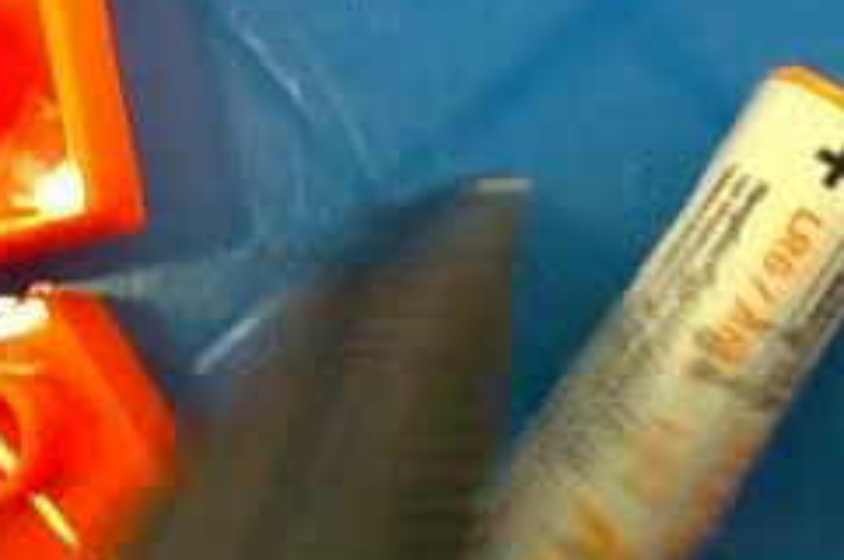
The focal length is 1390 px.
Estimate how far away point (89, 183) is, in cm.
10.1
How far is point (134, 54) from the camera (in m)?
0.116
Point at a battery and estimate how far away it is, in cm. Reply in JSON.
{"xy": [681, 383], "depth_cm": 10.1}
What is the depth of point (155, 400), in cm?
10.8
